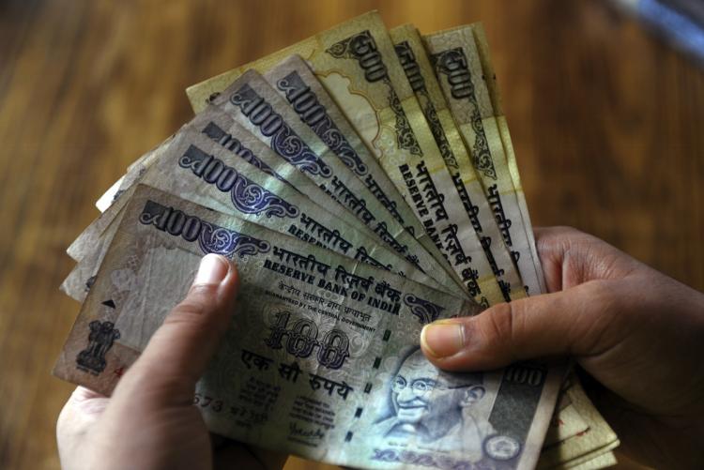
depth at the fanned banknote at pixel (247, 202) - 13.7 in
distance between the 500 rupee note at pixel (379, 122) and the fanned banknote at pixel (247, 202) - 2.2 in
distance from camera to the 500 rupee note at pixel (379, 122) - 14.3 in
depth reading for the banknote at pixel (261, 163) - 13.9 in
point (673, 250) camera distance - 17.6 in
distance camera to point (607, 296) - 12.6 in
